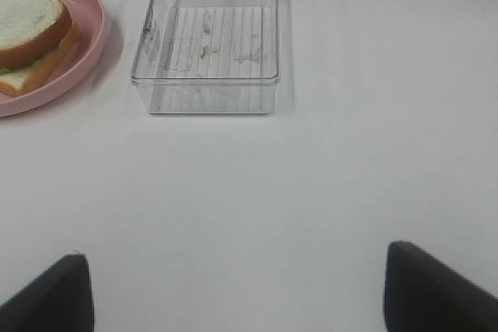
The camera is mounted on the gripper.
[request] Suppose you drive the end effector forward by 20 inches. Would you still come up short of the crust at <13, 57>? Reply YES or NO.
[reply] NO
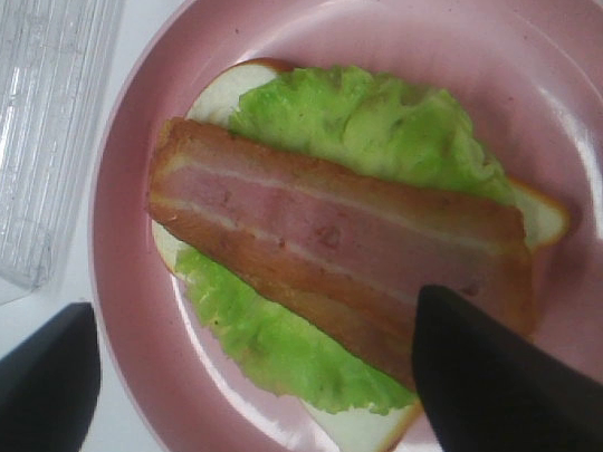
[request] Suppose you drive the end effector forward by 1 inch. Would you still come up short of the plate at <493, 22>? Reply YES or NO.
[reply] YES
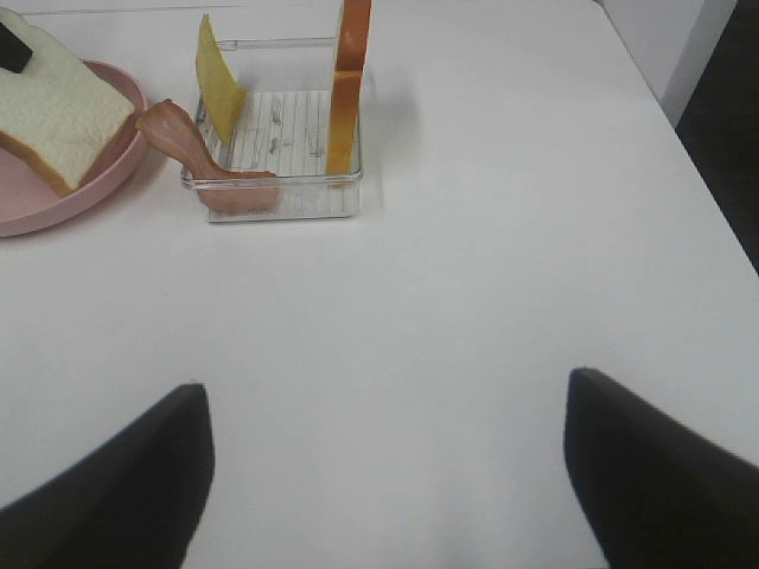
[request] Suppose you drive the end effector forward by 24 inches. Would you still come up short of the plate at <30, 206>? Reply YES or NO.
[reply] NO
